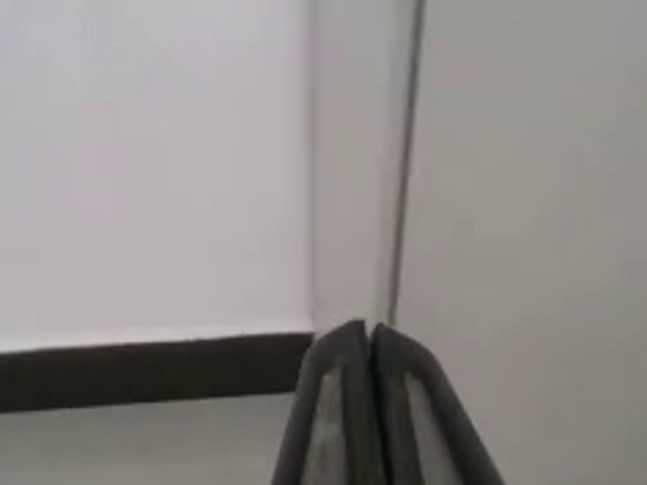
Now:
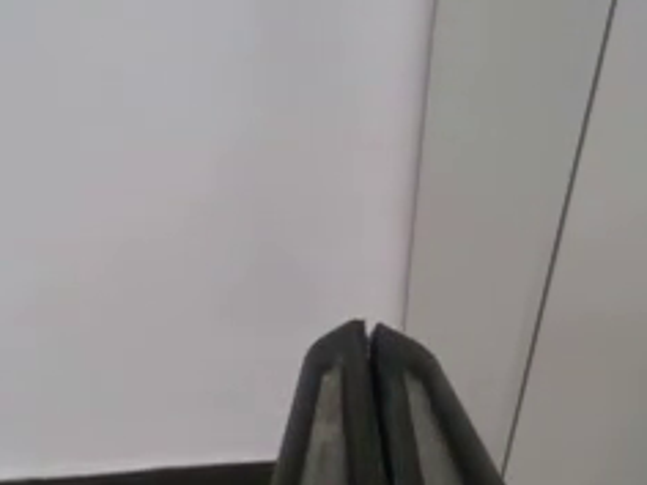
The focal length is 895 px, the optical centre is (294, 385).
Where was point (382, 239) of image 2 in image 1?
[276, 41]
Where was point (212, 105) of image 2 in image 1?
out of view
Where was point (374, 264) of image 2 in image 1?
[269, 76]
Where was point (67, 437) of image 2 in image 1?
out of view
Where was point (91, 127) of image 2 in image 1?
out of view
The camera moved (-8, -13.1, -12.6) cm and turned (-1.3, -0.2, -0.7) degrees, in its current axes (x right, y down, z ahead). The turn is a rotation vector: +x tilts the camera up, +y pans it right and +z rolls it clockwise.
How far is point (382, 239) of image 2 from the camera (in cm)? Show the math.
Match in image 1: (276, 41)
Lens distortion: small
Without the rotation = (276, 41) rotated by (1.3, 0.2, 0.7) degrees = (283, 17)
Disparity in y = 17 - 239 = -222 px
Pixels from centre = 17 - 385 = -368 px
Depth = (focal length * move down - pixels from centre * move ahead) / disparity = (895 * (-13.1) - (-368) * (-12.6)) / (-222) = (-11724.5 - 4636.8) / (-222) = -16361.3 / (-222) = 73.7 cm
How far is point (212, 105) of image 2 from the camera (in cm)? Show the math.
Match in image 1: out of view, so can't triangulate
Estimated depth: about 65.2 cm
